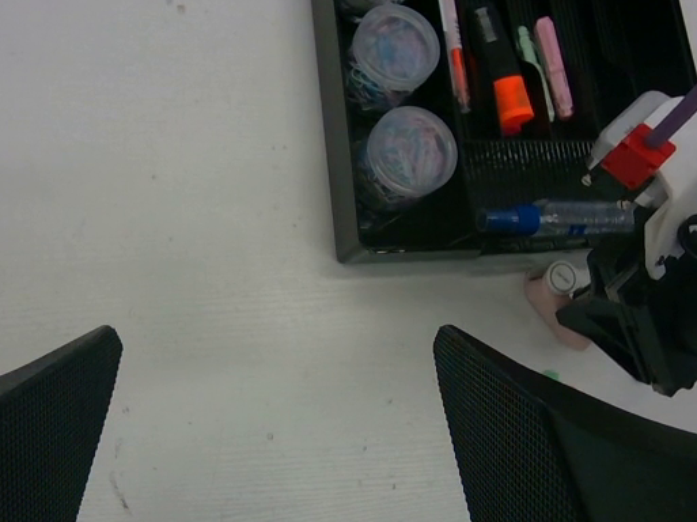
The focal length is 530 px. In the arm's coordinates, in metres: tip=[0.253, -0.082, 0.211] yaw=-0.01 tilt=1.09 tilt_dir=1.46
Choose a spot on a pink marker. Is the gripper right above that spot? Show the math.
Pink marker: pixel (545, 33)
Spot straight below the gripper: (221, 386)
Offset right in the picture: about 0.246 m
Offset up in the picture: about 0.279 m
Picture right, in the arm's axes = (cos(yaw), sin(yaw)) = (cos(-0.01), sin(-0.01)) = (1.000, -0.010)
Picture up, in the arm's axes = (-sin(yaw), cos(yaw)) = (0.010, 1.000)
Move = offset right * picture right + offset up * picture up = 0.246 * (1.000, -0.010) + 0.279 * (0.010, 1.000) = (0.249, 0.277) m
Goal = tip + move = (0.253, -0.082) + (0.249, 0.277) = (0.502, 0.195) m
Length of the move = sqrt(0.249^2 + 0.277^2) = 0.372 m
Lined up (within 0.02 m)? 0.372 >= 0.02, so no
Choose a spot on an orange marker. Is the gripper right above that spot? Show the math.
Orange marker: pixel (458, 53)
Spot straight below the gripper: (221, 386)
Offset right in the picture: about 0.175 m
Offset up in the picture: about 0.259 m
Picture right, in the arm's axes = (cos(yaw), sin(yaw)) = (cos(-0.01), sin(-0.01)) = (1.000, -0.010)
Picture up, in the arm's axes = (-sin(yaw), cos(yaw)) = (0.010, 1.000)
Move = offset right * picture right + offset up * picture up = 0.175 * (1.000, -0.010) + 0.259 * (0.010, 1.000) = (0.178, 0.257) m
Goal = tip + move = (0.253, -0.082) + (0.178, 0.257) = (0.431, 0.175) m
Length of the move = sqrt(0.178^2 + 0.257^2) = 0.313 m
Lined up (within 0.02 m)? 0.313 >= 0.02, so no
